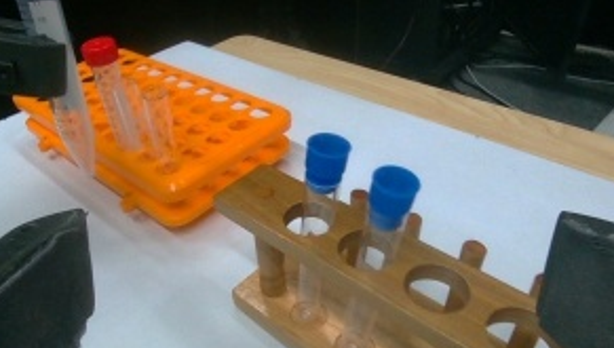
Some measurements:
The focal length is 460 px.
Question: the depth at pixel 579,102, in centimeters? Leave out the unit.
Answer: 168.3

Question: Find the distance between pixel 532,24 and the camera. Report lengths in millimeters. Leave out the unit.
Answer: 1751

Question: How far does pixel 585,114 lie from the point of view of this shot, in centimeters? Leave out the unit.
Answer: 161.4

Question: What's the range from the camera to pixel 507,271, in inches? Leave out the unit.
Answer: 11.0

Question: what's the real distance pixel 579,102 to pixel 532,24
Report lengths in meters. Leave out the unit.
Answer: 0.326

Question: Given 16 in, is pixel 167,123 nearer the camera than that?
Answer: yes

